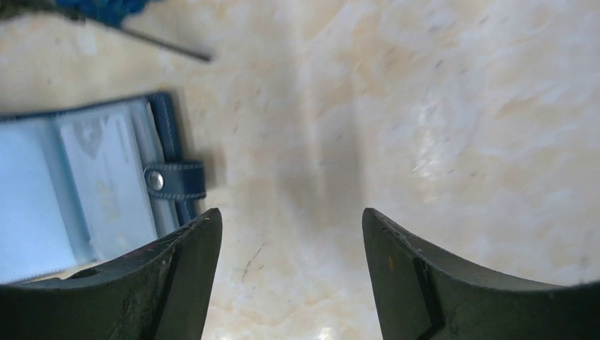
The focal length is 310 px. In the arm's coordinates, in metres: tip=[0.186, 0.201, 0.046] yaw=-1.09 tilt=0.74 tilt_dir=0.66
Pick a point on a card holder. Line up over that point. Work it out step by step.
Card holder: pixel (102, 187)
Going straight down, the gripper lands at: (303, 197)
Gap right in the image ≈ -0.121 m
Gap up in the image ≈ 0.006 m
Image right, in the arm's axes = (cos(yaw), sin(yaw)) = (cos(-1.09), sin(-1.09)) = (0.462, -0.887)
Image up, in the arm's axes = (-sin(yaw), cos(yaw)) = (0.887, 0.462)
Move = gap right * image right + gap up * image up = -0.121 * (0.462, -0.887) + 0.006 * (0.887, 0.462) = (-0.051, 0.110) m
New position = tip + move = (0.186, 0.201) + (-0.051, 0.110) = (0.135, 0.311) m
Length of the move = sqrt((-0.051)^2 + 0.110^2) = 0.121 m
Lined up to begin with (within 0.02 m)? 0.121 >= 0.02, so no
